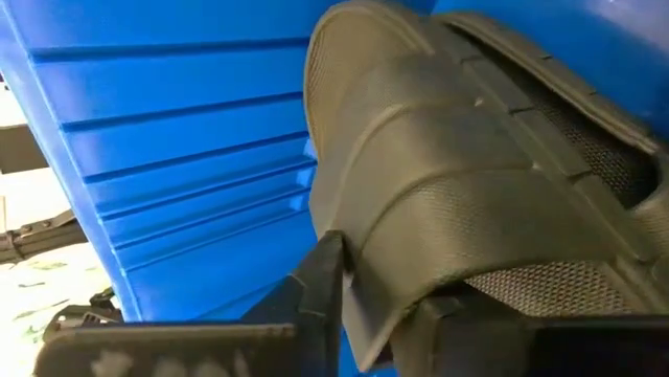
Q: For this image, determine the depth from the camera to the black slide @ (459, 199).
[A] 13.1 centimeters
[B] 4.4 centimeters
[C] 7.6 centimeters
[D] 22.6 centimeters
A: [C]
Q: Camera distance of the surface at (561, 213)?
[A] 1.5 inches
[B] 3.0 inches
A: [B]
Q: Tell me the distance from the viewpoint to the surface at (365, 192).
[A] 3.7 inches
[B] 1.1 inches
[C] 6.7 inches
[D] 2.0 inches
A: [A]
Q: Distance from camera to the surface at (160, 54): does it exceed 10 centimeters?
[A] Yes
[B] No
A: [A]
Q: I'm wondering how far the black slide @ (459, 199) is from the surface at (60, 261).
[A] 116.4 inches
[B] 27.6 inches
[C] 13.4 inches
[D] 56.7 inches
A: [A]
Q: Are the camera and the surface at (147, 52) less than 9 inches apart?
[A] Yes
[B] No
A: [A]
